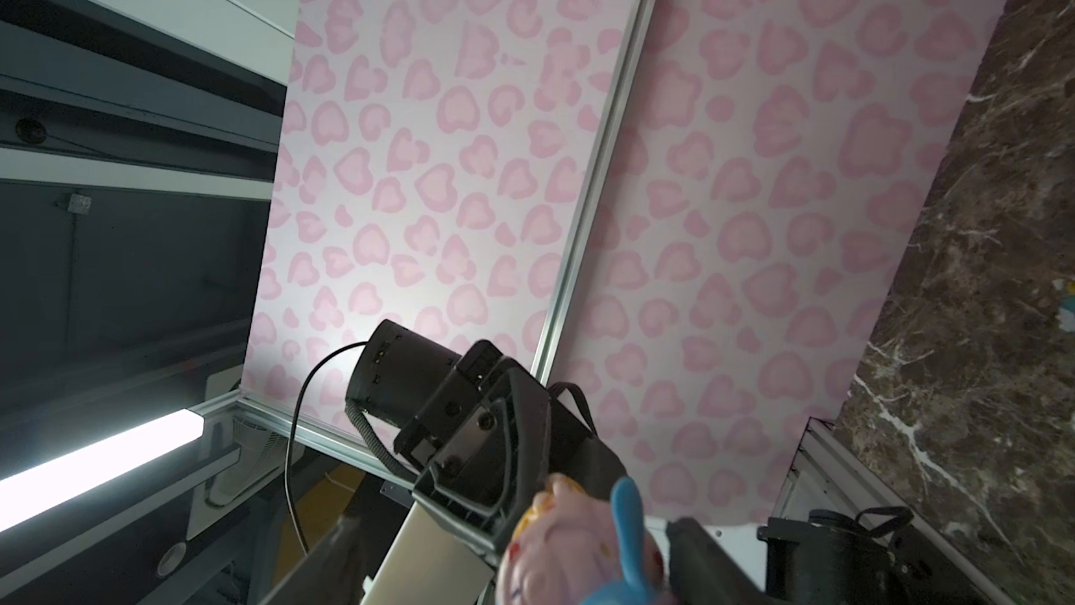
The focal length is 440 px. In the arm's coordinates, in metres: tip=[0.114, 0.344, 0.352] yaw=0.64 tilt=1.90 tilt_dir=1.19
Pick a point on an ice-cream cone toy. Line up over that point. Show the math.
Ice-cream cone toy: at (575, 579)
Where the gripper would land: (514, 544)
Error right in the picture ≈ -0.002 m
Error up in the picture ≈ -0.016 m
Picture right, in the arm's axes = (cos(yaw), sin(yaw)) = (cos(0.64), sin(0.64)) = (0.802, 0.597)
Picture up, in the arm's axes = (-sin(yaw), cos(yaw)) = (-0.597, 0.802)
Move = error right × picture right + error up × picture up = -0.002 × (0.802, 0.597) + (-0.016) × (-0.597, 0.802) = (0.008, -0.014) m
Target = tip + move = (0.114, 0.344) + (0.008, -0.014) = (0.122, 0.330) m
Length of the move = √(0.008² + (-0.014)²) = 0.016 m
Lined up before moving (within 0.02 m)? 0.016 < 0.02, so yes
